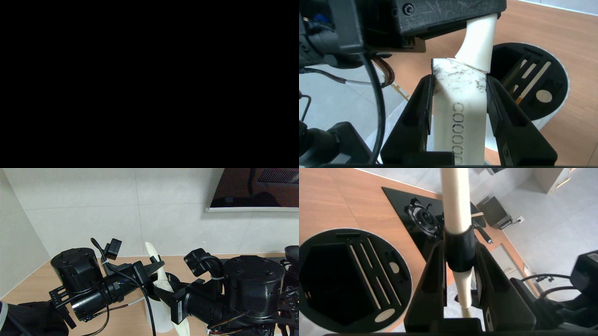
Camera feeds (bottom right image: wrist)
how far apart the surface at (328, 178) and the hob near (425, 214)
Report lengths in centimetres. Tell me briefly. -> Measured in 3D, the distance from the surface at (328, 178) to the hob near (425, 214) is 40.1 centimetres.
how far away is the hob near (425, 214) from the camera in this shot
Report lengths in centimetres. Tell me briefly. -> The depth of the hob near (425, 214) is 76.5 centimetres.
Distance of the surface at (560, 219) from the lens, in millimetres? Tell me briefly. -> In camera coordinates, the surface at (560, 219) has a depth of 1694 millimetres.
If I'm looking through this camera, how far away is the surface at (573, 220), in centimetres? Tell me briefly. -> From the viewpoint of this photo, the surface at (573, 220) is 164.4 centimetres away.
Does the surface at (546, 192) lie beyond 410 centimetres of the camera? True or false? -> False
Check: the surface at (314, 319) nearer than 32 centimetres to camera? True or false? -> True
